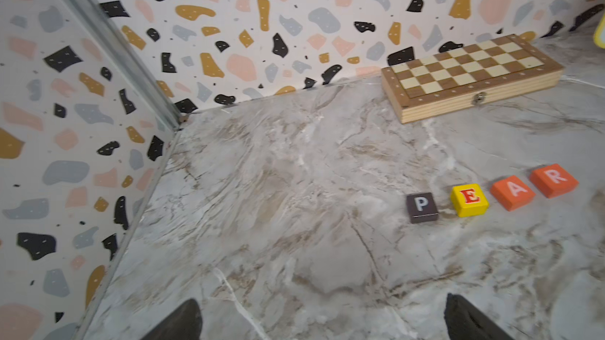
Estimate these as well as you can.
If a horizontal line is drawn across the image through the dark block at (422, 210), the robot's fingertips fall below it.
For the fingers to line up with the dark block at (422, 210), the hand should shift 11.2 cm to the right.
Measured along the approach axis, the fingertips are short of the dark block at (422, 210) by 17.0 cm.
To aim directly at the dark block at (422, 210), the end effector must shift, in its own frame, down.
